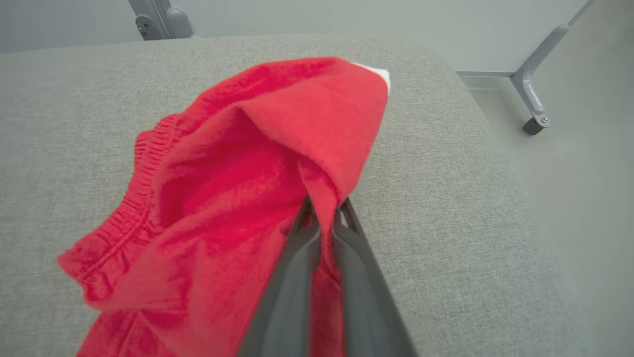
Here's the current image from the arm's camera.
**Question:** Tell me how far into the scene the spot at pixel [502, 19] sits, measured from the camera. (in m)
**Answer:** Somewhere near 0.611 m.

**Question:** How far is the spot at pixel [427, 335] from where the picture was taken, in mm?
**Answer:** Close to 150 mm.

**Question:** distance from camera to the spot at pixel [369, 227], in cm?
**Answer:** Maybe 17.3 cm.

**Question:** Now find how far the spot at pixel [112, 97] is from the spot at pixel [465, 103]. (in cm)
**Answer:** It comes to 33.0 cm.

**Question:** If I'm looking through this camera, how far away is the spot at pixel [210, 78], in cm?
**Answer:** That's 22.5 cm.

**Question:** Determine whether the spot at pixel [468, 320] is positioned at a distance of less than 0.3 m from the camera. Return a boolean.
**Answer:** True

